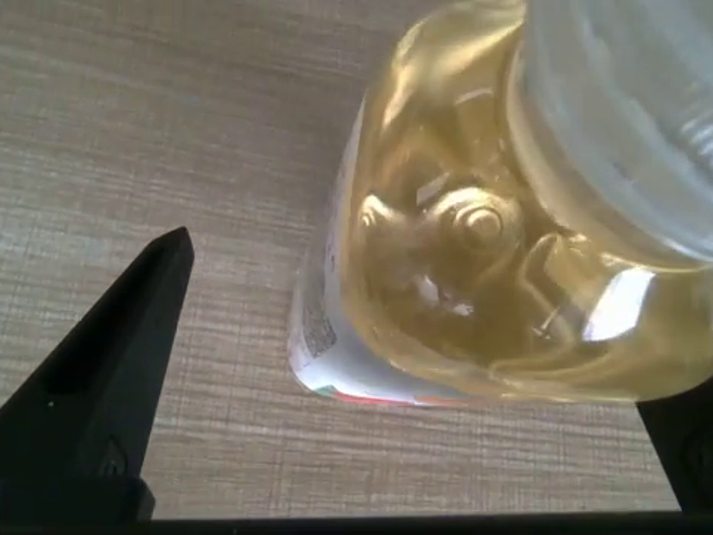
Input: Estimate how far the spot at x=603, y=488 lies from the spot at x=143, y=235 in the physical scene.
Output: 0.229 m
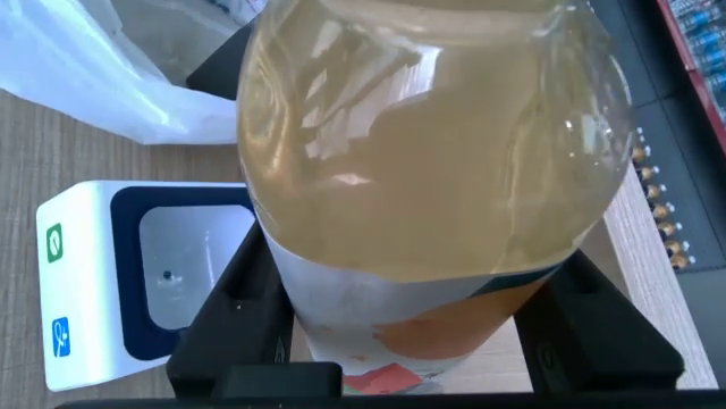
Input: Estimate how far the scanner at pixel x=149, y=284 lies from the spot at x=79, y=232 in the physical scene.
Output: 0.047 m
